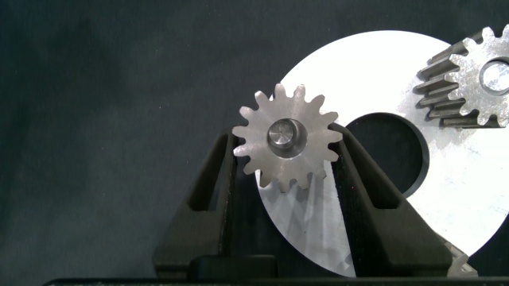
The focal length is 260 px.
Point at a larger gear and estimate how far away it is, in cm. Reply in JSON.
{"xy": [287, 135], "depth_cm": 10.7}
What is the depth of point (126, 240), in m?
0.17
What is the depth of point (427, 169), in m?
0.14
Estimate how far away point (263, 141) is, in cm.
9.9
